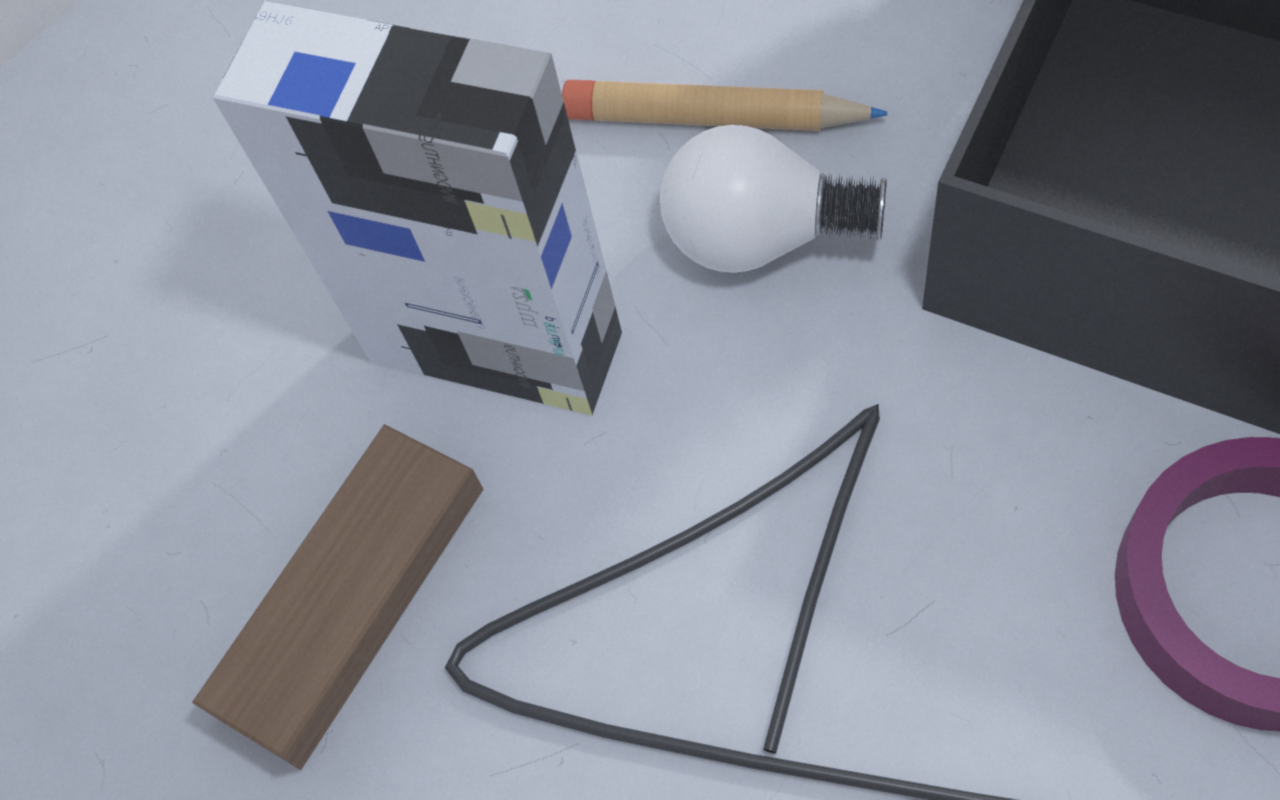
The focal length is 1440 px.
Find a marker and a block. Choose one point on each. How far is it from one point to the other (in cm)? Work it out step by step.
Marker: at (710, 105), depth ≈ 61.2 cm
Block: at (340, 596), depth ≈ 52.4 cm
Gap in the image plane ≈ 24.1 cm
Depth gap = 61.2 − 52.4 = 8.8 cm
Straight-line distance = √(gap in the image plane² + depth gap²) = √(24.1² + 8.8²) = 25.7 cm
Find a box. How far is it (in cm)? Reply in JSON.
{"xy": [432, 198], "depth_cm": 45.1}
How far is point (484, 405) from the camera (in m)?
0.578
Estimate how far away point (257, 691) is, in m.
0.512
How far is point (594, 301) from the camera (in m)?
0.535
